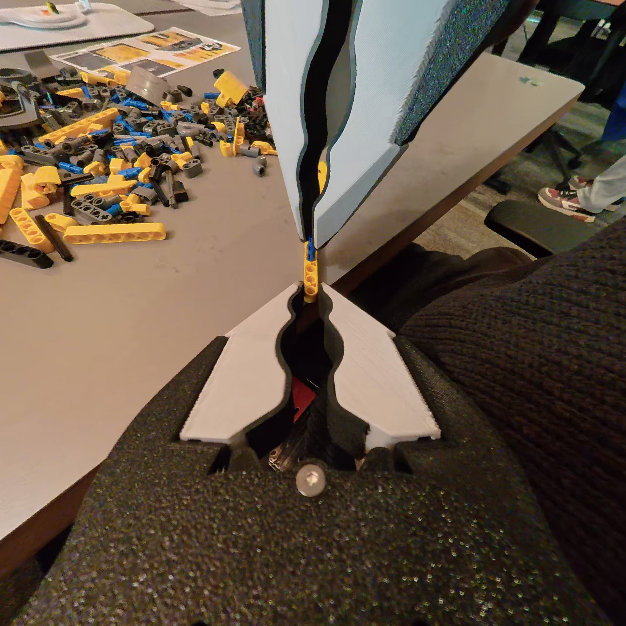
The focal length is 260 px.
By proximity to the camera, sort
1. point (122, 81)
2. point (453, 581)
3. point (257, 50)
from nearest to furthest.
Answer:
point (453, 581) < point (257, 50) < point (122, 81)

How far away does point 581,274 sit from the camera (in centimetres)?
10.2

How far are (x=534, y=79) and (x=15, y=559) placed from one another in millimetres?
700

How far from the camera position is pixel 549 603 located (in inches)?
1.51

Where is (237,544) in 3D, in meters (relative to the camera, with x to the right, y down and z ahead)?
(-0.012, 0.038, 0.043)

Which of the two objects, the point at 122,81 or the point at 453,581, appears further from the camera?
the point at 122,81

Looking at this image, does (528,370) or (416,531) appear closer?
(416,531)

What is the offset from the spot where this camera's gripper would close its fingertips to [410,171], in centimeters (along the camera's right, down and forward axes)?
(8.8, -11.3, 8.3)

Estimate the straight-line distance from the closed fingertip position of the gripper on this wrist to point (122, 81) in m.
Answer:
0.310

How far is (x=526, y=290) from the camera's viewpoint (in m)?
0.113

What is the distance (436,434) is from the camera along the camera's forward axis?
65mm

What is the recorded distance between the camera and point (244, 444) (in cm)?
6.4

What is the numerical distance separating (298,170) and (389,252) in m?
0.104

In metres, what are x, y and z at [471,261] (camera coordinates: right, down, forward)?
(0.185, -0.060, 0.307)

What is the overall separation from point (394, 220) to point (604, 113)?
145.99 inches

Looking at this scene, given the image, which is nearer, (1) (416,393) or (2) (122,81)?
(1) (416,393)

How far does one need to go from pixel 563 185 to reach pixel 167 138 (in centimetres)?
216.7

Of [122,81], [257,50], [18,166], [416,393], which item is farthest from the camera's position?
[122,81]

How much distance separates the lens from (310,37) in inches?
3.43

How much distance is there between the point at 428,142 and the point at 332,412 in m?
0.300

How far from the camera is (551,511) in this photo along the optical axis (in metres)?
0.069

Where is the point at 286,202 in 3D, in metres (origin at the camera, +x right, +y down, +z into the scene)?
(-0.020, -0.083, 0.198)

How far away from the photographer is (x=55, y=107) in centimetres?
23.3

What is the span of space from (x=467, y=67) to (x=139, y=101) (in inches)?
12.28

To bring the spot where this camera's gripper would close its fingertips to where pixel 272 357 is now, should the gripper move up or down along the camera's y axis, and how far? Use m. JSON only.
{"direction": "down", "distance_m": 0.029}

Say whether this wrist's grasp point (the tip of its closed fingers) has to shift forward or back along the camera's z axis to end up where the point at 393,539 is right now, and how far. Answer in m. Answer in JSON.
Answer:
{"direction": "back", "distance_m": 0.108}

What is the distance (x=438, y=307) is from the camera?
0.488 feet
